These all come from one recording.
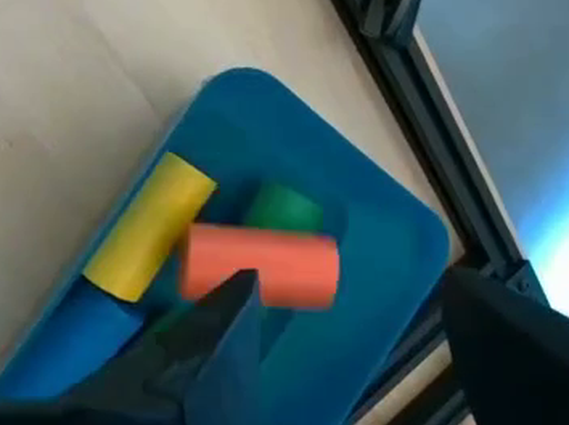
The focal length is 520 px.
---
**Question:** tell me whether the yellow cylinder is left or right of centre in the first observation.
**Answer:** left

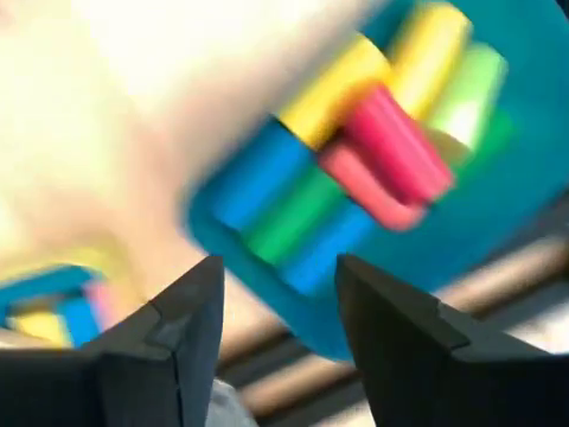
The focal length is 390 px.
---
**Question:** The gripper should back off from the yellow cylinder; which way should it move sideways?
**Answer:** left

